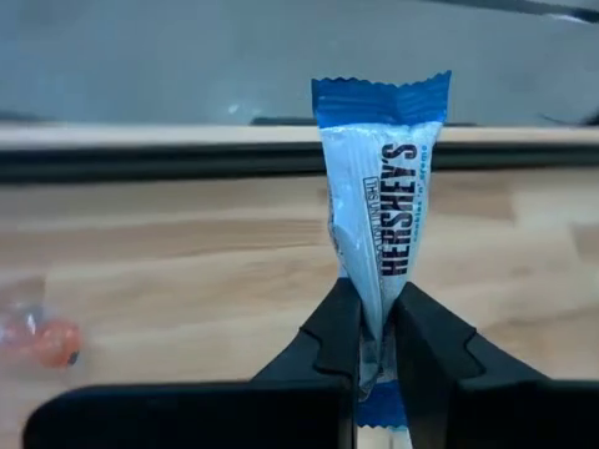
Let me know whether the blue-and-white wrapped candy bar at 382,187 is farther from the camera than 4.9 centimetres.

Yes

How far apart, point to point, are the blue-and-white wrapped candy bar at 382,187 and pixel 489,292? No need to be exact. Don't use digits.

Twenty-six centimetres

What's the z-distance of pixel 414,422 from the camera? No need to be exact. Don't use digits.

Eight centimetres

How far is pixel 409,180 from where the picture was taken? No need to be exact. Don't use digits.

Nine centimetres

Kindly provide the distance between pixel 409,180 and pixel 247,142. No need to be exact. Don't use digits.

Twenty-two centimetres

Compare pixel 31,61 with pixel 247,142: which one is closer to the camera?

Pixel 247,142

